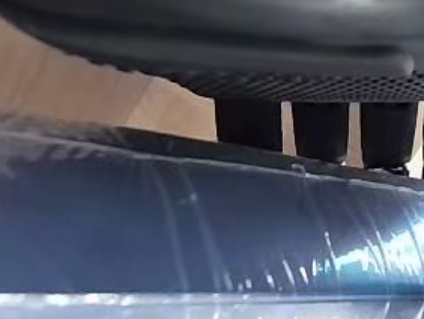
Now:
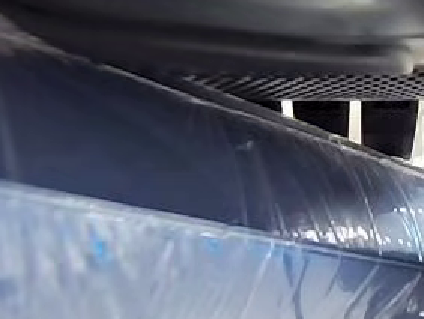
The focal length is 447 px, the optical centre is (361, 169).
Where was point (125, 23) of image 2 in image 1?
on the gripper
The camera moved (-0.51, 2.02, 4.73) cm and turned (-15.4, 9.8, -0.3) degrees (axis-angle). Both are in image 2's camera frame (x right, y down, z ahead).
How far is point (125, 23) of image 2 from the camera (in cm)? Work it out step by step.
In image 1: it moves with the camera, so can't triangulate
Depth by eye ≈ 5.0 cm
